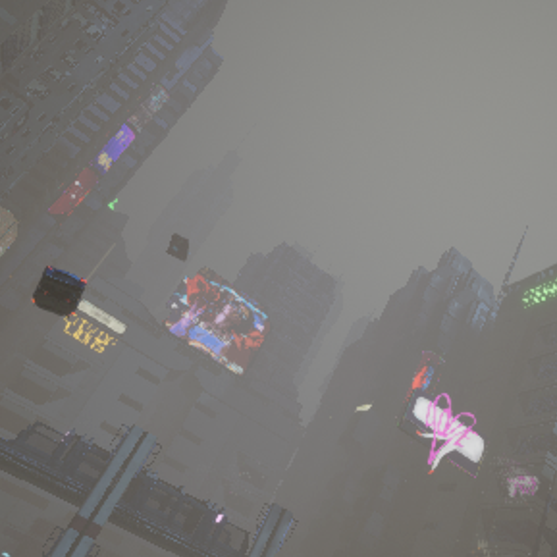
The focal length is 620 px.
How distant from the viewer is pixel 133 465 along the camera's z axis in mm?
51473

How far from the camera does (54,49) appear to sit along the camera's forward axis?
86.6m

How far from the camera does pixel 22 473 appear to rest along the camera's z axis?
49.9m

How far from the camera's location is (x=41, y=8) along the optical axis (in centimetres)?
7021

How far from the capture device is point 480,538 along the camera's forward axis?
229ft

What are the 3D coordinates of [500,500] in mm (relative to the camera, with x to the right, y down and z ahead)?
(28045, 28136, 71100)

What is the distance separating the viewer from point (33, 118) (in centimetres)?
8363

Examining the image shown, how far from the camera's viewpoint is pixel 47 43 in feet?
283

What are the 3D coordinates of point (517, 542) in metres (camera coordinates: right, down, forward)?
(27.88, 30.92, 64.69)

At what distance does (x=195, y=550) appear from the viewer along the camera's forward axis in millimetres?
52055

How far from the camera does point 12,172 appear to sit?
82.8 meters
